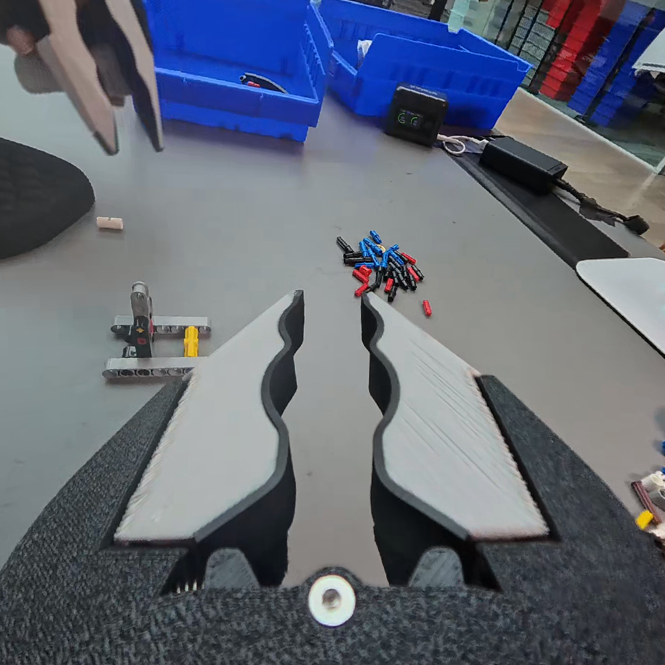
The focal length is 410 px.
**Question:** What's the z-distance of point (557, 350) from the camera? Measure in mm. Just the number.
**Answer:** 319

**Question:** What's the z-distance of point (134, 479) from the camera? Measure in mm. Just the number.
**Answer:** 71

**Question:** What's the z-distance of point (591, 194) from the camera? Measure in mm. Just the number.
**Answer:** 2608

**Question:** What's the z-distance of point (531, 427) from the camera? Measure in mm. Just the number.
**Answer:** 81

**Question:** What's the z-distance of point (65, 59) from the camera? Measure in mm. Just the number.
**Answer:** 246

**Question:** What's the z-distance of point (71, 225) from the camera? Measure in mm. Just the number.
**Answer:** 298

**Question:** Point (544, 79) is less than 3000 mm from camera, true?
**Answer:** no

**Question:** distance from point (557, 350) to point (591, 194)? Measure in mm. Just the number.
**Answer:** 2868

